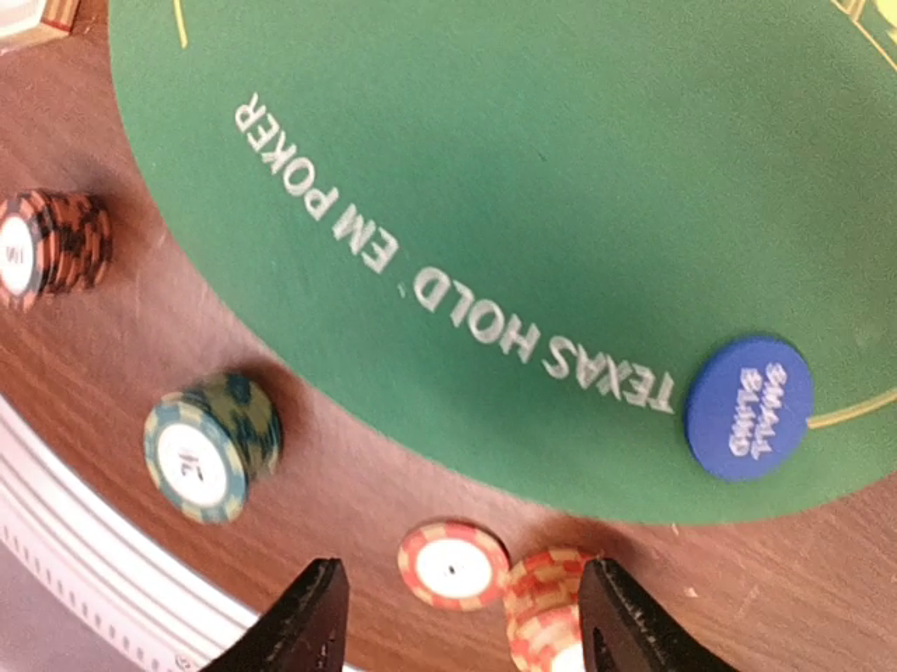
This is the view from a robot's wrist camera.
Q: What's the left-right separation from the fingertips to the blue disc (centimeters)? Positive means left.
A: -9.1
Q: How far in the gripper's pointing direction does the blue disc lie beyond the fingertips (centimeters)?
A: 4.7
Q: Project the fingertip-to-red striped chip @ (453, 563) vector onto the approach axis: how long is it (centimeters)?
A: 4.7
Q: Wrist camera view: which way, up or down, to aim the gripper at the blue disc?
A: up
